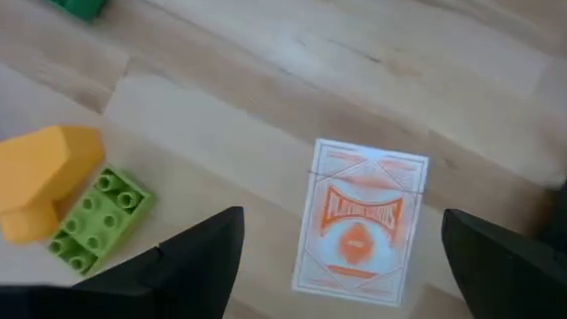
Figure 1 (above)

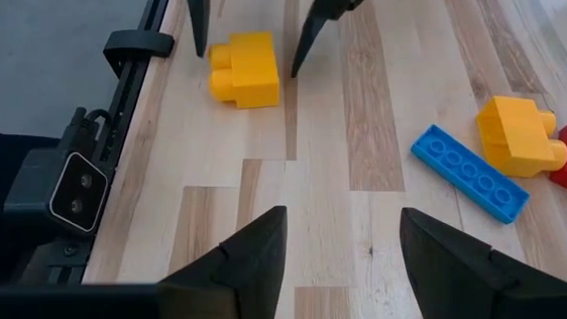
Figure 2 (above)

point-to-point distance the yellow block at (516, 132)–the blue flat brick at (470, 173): 5.1 cm
